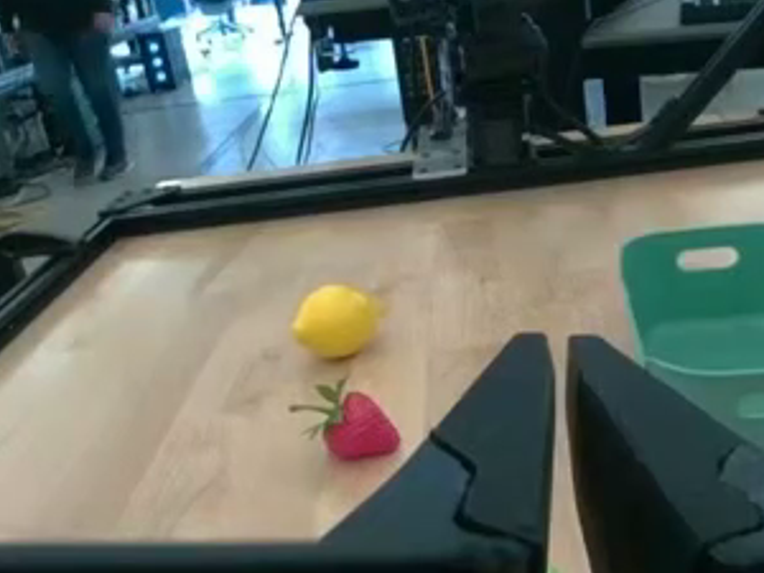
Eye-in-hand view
Q1. how wide the yellow lemon at 337,319 is?
A1. roughly 45 mm

Q2. Do you think the yellow lemon at 337,319 or the red strawberry at 360,431 is closer to the camera?
A2. the red strawberry

